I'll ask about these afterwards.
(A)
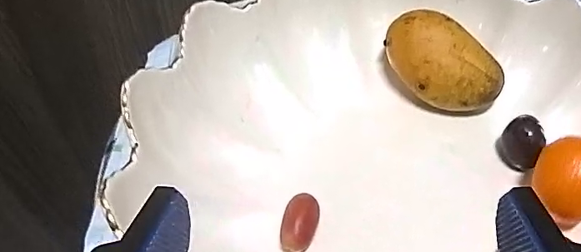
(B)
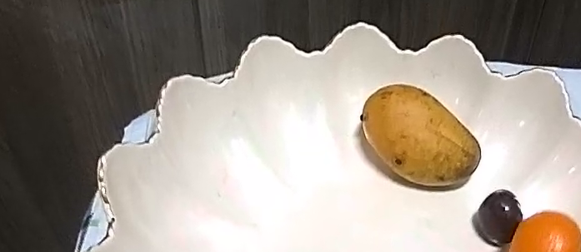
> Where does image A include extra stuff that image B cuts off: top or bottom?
bottom
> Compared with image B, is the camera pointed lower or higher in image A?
lower
